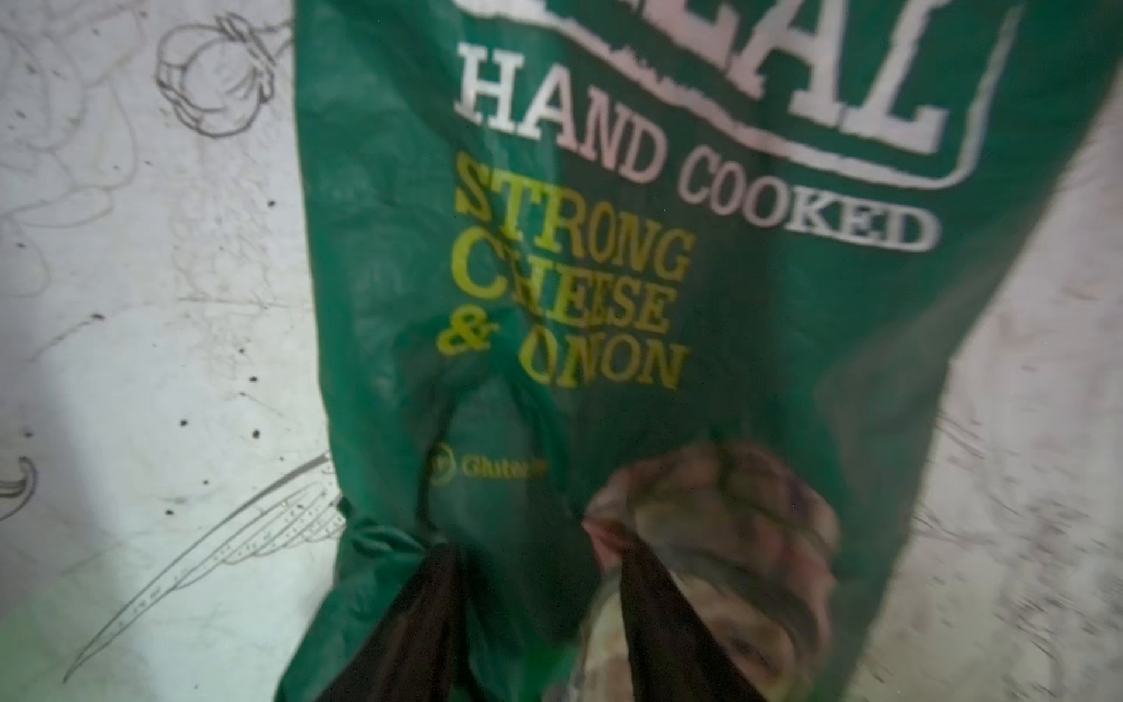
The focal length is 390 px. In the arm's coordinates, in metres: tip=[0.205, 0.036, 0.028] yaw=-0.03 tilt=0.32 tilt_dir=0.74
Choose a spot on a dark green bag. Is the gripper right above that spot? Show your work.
Dark green bag: at (668, 225)
Spot straight below the gripper: (530, 520)
Error right in the image: about 0.033 m
Error up in the image: about 0.074 m
Image right, in the arm's axes = (cos(yaw), sin(yaw)) = (cos(-0.03), sin(-0.03)) = (1.000, -0.030)
Image up, in the arm's axes = (-sin(yaw), cos(yaw)) = (0.030, 1.000)
Move = error right * image right + error up * image up = 0.033 * (1.000, -0.030) + 0.074 * (0.030, 1.000) = (0.035, 0.073) m
New position = tip + move = (0.205, 0.036) + (0.035, 0.073) = (0.240, 0.109) m
Distance to move = sqrt(0.035^2 + 0.073^2) = 0.081 m
Lined up (within 0.02 m)? 0.081 >= 0.02, so no
